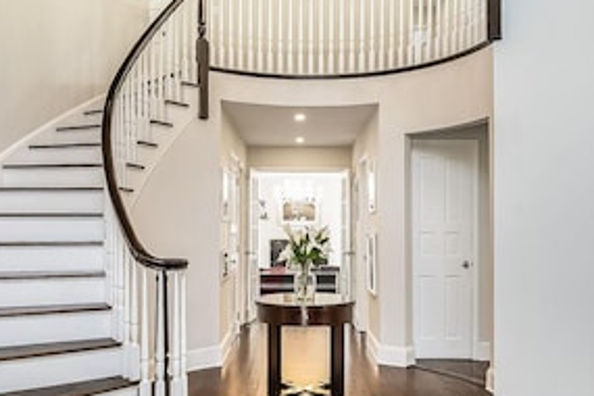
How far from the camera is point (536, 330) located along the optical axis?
3.95 meters

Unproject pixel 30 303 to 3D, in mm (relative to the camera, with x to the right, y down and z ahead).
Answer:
(-1644, 643, 4238)

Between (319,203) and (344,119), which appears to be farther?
(319,203)

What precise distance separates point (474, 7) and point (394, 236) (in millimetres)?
2177

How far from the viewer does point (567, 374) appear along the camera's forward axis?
152 inches

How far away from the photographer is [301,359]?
6.70 metres

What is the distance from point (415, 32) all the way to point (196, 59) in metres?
1.99

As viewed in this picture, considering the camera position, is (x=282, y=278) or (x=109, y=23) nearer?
(x=109, y=23)

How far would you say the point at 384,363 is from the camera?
249 inches

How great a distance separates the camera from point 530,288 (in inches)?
156

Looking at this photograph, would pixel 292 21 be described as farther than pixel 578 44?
Yes

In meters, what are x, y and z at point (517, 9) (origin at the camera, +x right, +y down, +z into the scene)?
(1.31, -1.12, 3.95)

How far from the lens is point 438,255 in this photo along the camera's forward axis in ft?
21.2

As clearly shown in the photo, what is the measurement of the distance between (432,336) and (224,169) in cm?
254

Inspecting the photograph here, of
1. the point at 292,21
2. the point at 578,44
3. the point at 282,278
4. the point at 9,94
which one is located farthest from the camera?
the point at 282,278

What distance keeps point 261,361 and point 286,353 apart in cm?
57

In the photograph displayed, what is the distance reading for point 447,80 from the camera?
18.4ft

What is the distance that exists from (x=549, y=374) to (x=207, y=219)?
3.24m

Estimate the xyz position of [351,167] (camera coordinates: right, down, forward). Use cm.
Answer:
(75, -43, 929)

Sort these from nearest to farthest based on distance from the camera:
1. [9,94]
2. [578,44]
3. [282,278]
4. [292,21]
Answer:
[578,44], [9,94], [292,21], [282,278]

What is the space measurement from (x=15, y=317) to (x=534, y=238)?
3.02 meters

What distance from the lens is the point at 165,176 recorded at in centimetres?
587

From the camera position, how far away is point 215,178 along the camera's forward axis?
613cm
